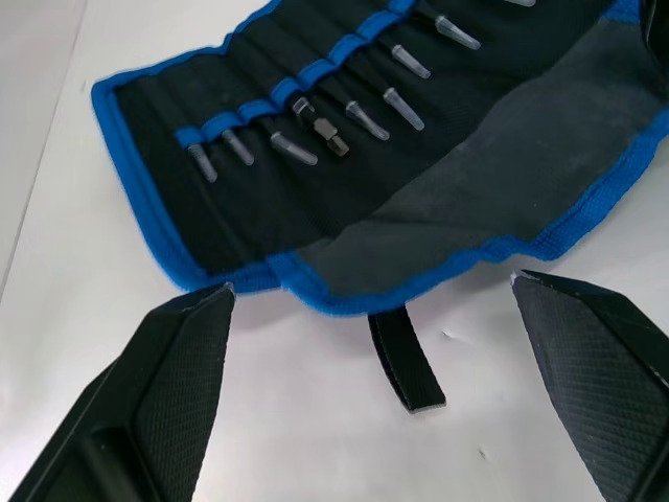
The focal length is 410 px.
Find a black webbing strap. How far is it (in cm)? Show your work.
Pixel: (405, 365)
Opposite edges: (384, 370), (423, 352)
Size in pixels = sqrt((423 - 384)**2 + (370 - 352)**2) = 43 px
True size ~ 1.3 cm
Depth = focal length * true size / size in pixels = 410 * 1.3 / 43 = 12.4 cm
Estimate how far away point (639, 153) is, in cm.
13.1
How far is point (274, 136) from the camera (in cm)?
17.0
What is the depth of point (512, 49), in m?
0.168
